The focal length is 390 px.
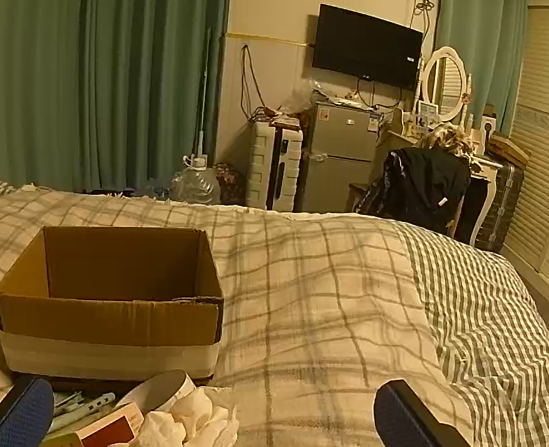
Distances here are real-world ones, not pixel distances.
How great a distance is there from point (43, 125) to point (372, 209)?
1.675 m

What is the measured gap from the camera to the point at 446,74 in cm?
238.4

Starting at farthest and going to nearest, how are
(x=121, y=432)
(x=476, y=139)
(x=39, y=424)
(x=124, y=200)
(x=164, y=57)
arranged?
(x=476, y=139)
(x=164, y=57)
(x=124, y=200)
(x=121, y=432)
(x=39, y=424)

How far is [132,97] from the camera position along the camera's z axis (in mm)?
2337

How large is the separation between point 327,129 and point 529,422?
1.942 m

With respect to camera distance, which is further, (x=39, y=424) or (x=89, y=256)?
(x=89, y=256)

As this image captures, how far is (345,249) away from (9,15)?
1629mm

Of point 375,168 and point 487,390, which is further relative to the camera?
point 375,168

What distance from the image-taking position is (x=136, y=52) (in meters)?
2.218

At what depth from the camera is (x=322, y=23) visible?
2207mm

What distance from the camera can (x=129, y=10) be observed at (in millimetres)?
2102

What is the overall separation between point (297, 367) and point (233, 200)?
6.633 ft

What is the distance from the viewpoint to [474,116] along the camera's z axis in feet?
8.244

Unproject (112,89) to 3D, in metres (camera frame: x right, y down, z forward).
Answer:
(-1.025, -0.904, 2.275)

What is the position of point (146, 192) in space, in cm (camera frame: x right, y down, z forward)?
(-73.9, -18.9, 217.1)

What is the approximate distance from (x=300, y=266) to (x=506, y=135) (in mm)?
2846

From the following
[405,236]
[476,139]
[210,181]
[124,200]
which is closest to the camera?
[405,236]

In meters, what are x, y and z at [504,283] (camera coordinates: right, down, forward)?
(0.473, 0.104, 0.682)

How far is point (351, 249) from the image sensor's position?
56.7cm

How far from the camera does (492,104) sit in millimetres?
2522

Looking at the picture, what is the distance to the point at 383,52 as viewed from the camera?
231.3cm

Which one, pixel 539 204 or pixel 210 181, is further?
pixel 539 204

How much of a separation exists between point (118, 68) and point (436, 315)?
238.5cm
